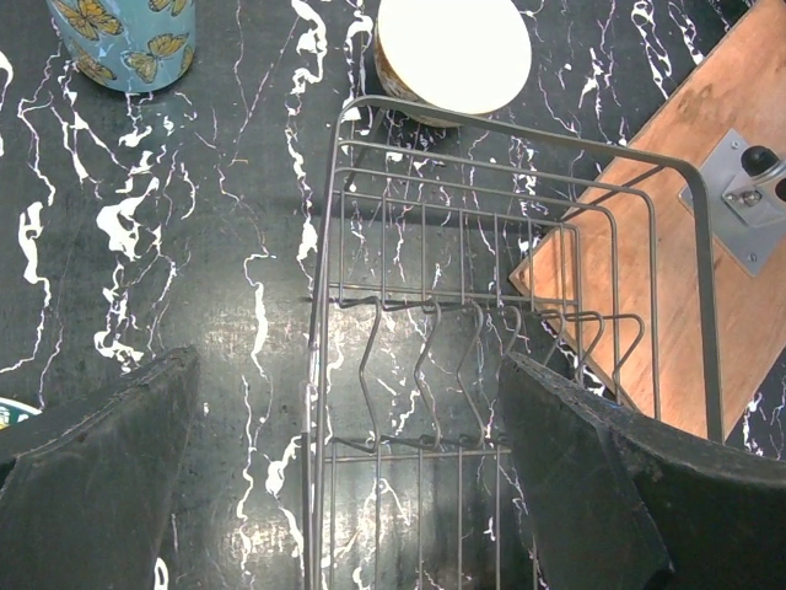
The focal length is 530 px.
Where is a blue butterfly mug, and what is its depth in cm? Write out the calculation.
Location: (128, 37)
Opposite edges: (66, 46), (194, 46)
Size in pixels = 194 − 66 = 128 px
Physical size ≈ 7.6 cm
Depth = focal length × physical size / size in pixels = 530 × 7.6 / 128 = 31.5 cm
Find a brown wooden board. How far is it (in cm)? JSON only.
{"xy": [768, 89], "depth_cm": 50.5}
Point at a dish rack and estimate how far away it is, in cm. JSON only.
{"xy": [439, 215], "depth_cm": 41.0}
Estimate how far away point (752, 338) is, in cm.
45.0
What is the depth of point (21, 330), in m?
0.323
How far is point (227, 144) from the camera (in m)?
0.376
